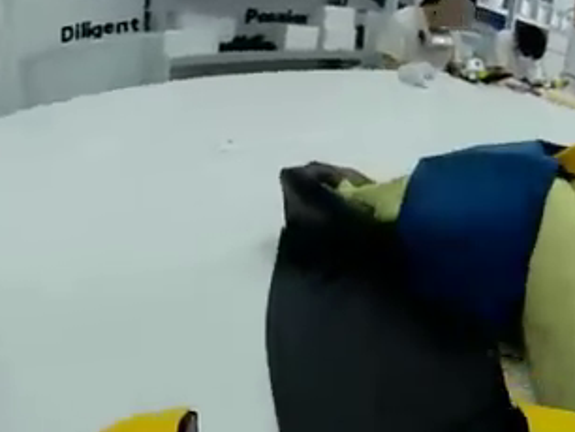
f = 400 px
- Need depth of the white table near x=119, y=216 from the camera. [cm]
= 34.7
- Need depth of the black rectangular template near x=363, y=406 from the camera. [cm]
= 17.3
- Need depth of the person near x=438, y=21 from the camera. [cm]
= 141.7
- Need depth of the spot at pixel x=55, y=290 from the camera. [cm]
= 25.4
